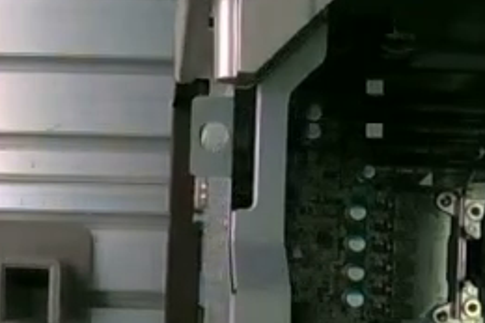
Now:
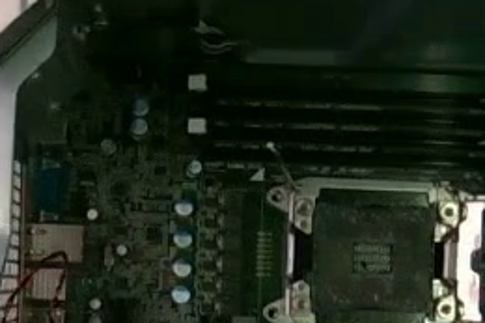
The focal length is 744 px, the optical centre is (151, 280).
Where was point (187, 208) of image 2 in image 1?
[361, 212]
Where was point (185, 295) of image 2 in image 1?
[359, 299]
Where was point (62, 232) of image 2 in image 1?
hidden
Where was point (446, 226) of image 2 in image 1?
out of view
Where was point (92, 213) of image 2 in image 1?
hidden
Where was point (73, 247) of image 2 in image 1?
hidden
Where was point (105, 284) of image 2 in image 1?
hidden
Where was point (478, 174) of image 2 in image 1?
out of view
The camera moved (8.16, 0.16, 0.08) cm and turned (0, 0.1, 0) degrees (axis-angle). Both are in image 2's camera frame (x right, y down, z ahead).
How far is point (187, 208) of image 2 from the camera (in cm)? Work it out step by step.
In image 1: (361, 212)
Lens distortion: small
Corrected for the turn = (361, 212) rotated by (0, -0.1, 0) degrees = (360, 212)
Shift in x = 360 - 187 = 173 px
Pixels from centre = 360 - 151 = 209 px
Depth = (focal length × move right - pixels from centre × move ahead) / shift = (744 × 8.16 - 209 × 0.08) / 173 = (6071.04 - 16.72) / 173 = 6054.32 / 173 = 35.0 cm
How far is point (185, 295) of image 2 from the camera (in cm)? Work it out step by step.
In image 1: (359, 299)
Lens distortion: small
Corrected for the turn = (359, 299) rotated by (0, -0.1, 0) degrees = (358, 299)
Shift in x = 358 - 185 = 173 px
Pixels from centre = 358 - 151 = 207 px
Depth = (focal length × move right - pixels from centre × move ahead) / shift = (744 × 8.16 - 207 × 0.08) / 173 = (6071.04 - 16.56) / 173 = 6054.48 / 173 = 35.0 cm
